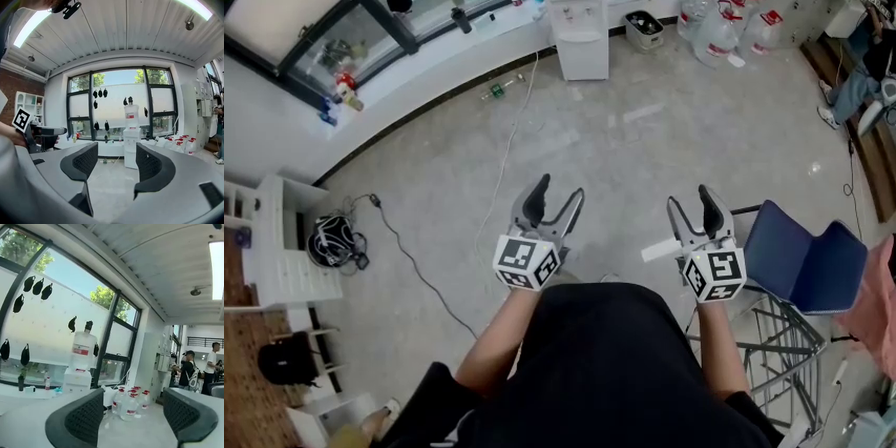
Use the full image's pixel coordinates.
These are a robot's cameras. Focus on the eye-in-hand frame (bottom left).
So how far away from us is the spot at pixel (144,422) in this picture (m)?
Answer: About 1.286 meters from the camera.
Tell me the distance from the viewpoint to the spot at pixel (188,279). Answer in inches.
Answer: It's about 56.1 inches away.
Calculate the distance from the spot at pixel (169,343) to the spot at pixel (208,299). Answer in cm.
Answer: Somewhere around 164.1 centimeters.
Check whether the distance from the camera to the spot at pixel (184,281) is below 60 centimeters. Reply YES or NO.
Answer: NO
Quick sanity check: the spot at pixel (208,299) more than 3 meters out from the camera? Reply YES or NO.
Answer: NO
